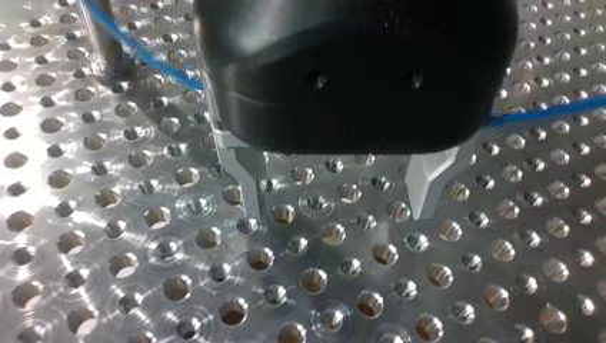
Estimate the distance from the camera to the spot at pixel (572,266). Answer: 16.2 cm
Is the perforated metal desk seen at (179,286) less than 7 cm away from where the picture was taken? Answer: no
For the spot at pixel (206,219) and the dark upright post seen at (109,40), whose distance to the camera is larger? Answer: the dark upright post seen at (109,40)
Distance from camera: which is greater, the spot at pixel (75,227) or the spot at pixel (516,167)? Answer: the spot at pixel (516,167)
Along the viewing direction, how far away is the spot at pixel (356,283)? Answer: 14.9 cm
